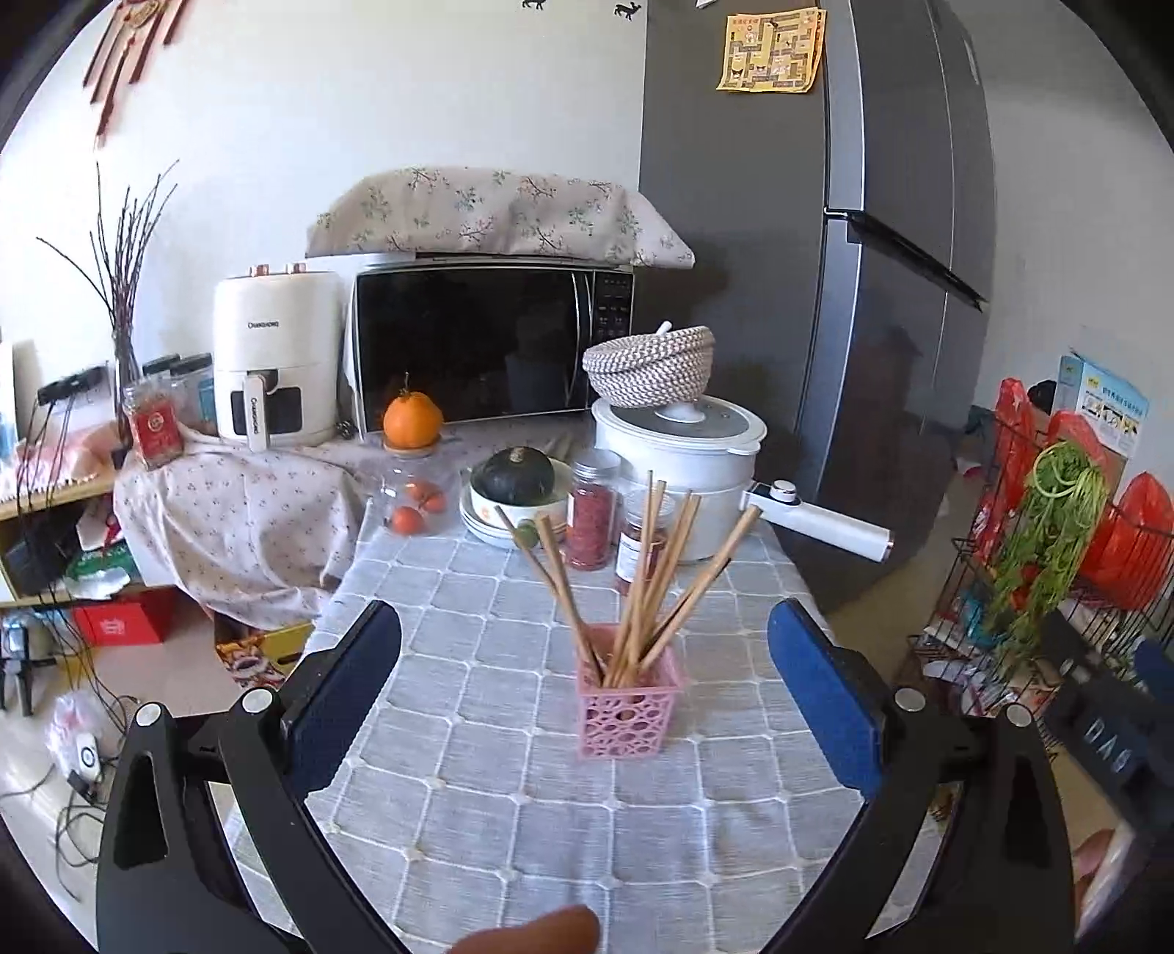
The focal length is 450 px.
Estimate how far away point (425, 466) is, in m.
0.596
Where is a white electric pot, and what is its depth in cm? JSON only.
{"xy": [703, 448], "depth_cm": 50.3}
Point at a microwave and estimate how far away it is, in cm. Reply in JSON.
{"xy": [491, 336], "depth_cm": 66.0}
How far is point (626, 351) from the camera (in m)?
0.528
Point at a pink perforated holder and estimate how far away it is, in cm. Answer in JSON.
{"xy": [621, 723], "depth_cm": 30.9}
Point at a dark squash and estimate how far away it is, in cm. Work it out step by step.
Location: (519, 475)
Edges: (472, 476), (555, 476)
Span in pixels = 555 − 472 = 83 px
Actual span ≈ 11.5 cm
Distance from the camera = focal length × actual span ÷ span in pixels = 450 × 11.5 ÷ 83 = 62.3 cm
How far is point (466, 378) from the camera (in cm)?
67.3
